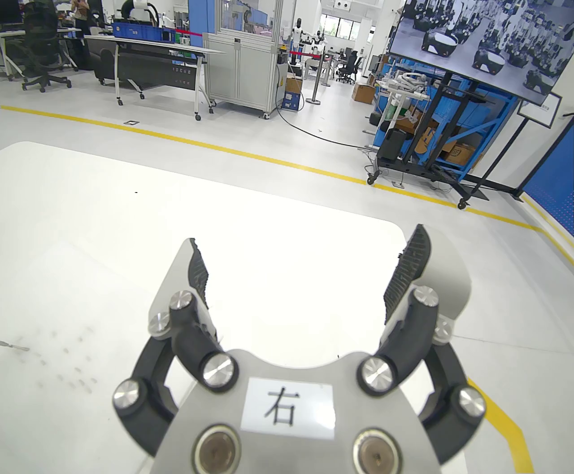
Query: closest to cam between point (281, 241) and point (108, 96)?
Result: point (281, 241)
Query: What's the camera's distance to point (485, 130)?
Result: roughly 2.11 m
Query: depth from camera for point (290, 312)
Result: roughly 0.30 m
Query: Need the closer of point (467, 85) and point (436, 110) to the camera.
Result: point (467, 85)
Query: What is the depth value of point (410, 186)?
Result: roughly 2.20 m
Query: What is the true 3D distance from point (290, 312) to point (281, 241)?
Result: roughly 0.13 m
